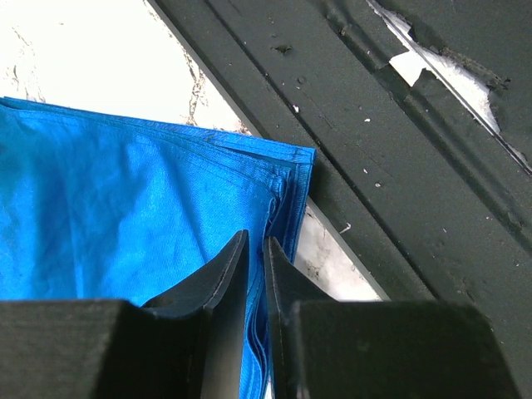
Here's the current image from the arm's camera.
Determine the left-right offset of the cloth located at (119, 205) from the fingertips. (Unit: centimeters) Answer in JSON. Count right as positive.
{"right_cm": -9.1}

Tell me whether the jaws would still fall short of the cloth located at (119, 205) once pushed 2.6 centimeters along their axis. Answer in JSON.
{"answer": true}

